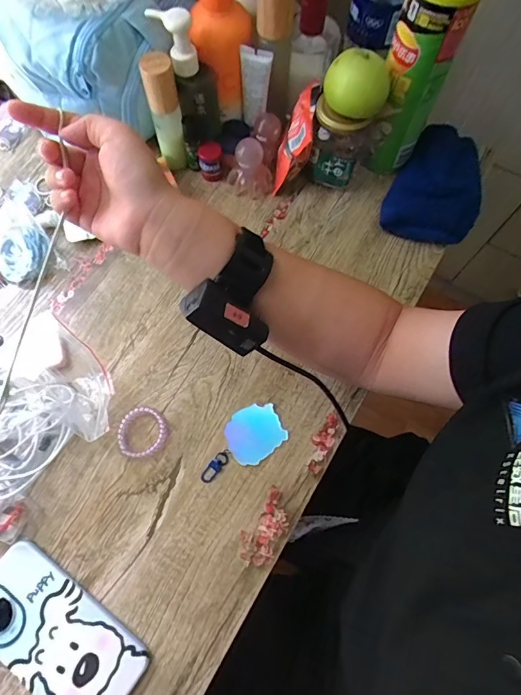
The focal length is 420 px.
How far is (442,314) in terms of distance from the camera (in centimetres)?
35.7

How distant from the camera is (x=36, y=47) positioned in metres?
0.416

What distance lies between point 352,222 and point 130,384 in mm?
334

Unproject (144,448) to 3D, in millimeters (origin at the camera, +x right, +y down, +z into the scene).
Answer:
(-120, 104, 428)

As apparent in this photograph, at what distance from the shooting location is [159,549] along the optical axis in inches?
15.62

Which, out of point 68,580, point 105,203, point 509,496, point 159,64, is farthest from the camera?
point 159,64

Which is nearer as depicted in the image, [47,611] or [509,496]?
[509,496]

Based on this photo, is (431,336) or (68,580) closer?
(431,336)

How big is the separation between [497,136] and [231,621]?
3.104 feet

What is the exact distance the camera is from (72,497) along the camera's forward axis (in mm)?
413

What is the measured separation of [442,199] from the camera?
1.616 ft

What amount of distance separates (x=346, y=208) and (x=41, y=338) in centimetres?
39.2

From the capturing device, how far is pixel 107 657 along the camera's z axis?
0.358 meters

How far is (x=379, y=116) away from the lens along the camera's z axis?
0.474 meters

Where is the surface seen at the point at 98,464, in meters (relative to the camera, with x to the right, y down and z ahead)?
(-0.165, 0.119, 0.424)

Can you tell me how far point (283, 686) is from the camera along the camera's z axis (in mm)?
462

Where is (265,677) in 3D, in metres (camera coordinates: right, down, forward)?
(0.006, 0.372, 0.468)

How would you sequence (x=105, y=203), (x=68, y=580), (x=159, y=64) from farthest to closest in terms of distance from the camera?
1. (x=159, y=64)
2. (x=68, y=580)
3. (x=105, y=203)

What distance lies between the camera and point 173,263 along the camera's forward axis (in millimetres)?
331

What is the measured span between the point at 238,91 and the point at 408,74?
0.195 m

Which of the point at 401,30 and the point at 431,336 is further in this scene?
the point at 401,30

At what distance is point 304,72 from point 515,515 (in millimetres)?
516

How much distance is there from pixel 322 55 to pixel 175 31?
175 millimetres
